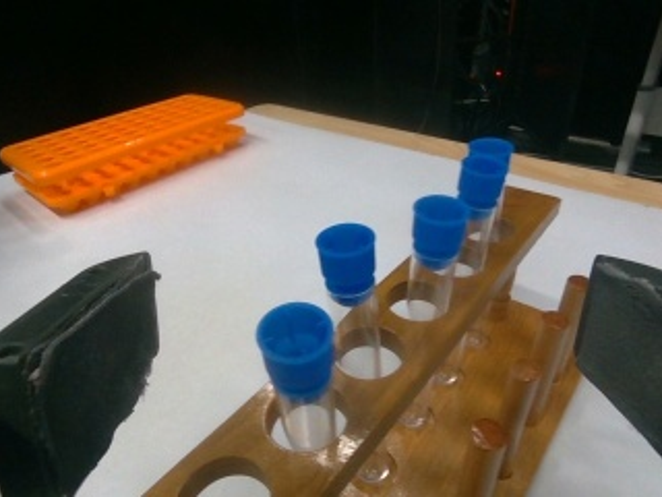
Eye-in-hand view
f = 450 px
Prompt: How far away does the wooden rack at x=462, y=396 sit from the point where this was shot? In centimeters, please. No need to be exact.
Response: 21 cm.

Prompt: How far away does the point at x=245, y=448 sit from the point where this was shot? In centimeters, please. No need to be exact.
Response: 12 cm.

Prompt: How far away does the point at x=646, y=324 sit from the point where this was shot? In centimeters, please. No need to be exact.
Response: 7 cm.

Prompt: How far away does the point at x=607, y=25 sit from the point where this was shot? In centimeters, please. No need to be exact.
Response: 168 cm.

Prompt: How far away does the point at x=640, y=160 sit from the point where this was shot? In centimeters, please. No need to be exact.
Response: 178 cm.

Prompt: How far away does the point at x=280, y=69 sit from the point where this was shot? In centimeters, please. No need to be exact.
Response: 170 cm.

